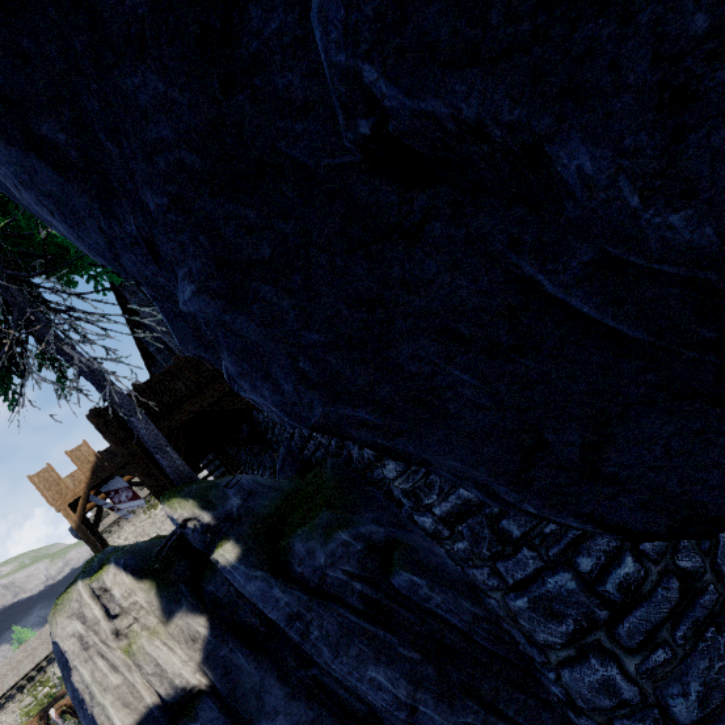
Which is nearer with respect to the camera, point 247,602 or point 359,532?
point 359,532

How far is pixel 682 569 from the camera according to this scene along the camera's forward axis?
10.1ft

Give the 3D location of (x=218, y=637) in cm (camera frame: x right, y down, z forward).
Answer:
(-172, 331, 519)

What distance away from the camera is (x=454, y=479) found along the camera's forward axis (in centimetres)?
269

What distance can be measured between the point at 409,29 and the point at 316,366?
1452 millimetres

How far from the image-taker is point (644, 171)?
92 cm

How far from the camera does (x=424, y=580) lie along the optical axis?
4331 millimetres

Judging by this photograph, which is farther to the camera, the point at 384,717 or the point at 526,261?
the point at 384,717

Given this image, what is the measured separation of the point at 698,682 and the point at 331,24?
14.0ft

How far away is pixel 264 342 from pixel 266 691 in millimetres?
4584

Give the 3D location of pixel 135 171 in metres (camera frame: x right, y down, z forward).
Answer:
(-0.99, -0.84, 1.87)

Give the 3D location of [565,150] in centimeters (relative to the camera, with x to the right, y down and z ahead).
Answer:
(49, -51, 97)

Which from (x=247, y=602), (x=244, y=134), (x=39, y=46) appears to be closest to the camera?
(x=244, y=134)

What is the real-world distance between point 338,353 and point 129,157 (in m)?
1.24

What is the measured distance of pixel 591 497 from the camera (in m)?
2.21

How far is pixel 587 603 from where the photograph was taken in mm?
3148

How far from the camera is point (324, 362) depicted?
6.74 ft

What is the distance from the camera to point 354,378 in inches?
81.6

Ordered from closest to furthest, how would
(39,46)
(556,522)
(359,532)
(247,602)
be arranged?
(39,46)
(556,522)
(359,532)
(247,602)

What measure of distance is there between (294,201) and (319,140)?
0.26m

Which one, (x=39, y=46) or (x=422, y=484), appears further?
(x=422, y=484)

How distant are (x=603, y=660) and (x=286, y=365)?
3.24 m

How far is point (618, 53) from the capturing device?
82 cm
